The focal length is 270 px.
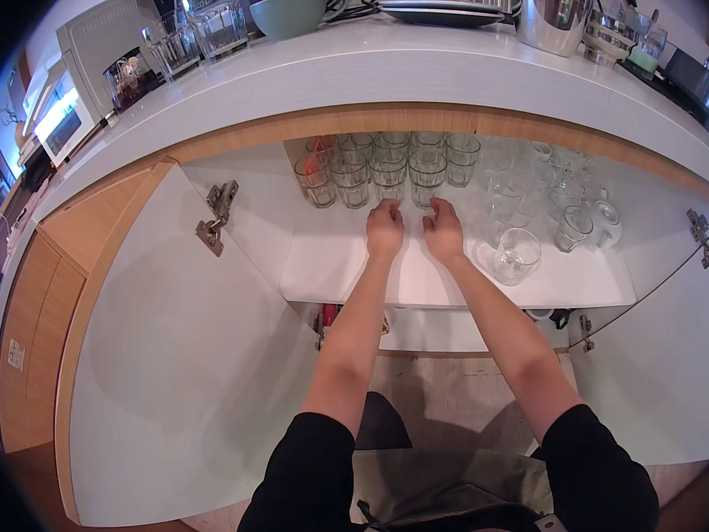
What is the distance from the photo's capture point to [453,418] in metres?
0.757

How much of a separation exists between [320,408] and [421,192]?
1.657 feet

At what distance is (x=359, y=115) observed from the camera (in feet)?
0.651

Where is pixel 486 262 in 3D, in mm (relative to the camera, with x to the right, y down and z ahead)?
(275, -7, 525)

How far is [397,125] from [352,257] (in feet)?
1.297

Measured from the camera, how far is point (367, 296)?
1.461ft

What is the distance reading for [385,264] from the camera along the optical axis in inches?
19.80

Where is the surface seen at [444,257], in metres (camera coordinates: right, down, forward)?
(0.166, -0.015, 0.487)

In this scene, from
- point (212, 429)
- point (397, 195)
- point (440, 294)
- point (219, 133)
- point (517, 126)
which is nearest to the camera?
point (517, 126)

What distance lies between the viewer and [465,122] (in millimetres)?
186

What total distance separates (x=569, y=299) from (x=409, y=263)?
0.365 meters

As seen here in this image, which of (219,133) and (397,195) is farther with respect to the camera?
(397,195)

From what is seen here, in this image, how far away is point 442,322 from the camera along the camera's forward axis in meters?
0.834

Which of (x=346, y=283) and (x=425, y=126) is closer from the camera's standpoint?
(x=425, y=126)

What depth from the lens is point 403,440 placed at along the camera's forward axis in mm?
514

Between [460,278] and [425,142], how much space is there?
38.1cm

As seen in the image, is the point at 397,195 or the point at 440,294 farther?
the point at 397,195

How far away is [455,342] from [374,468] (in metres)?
0.500

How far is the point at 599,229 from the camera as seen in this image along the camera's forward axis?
0.457 metres

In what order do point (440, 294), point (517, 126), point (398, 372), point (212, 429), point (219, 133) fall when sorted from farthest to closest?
point (398, 372) → point (440, 294) → point (212, 429) → point (219, 133) → point (517, 126)

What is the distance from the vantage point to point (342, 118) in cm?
20.3

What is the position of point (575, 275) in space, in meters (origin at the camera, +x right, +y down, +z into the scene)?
(0.494, 0.021, 0.465)

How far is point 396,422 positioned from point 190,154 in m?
0.635
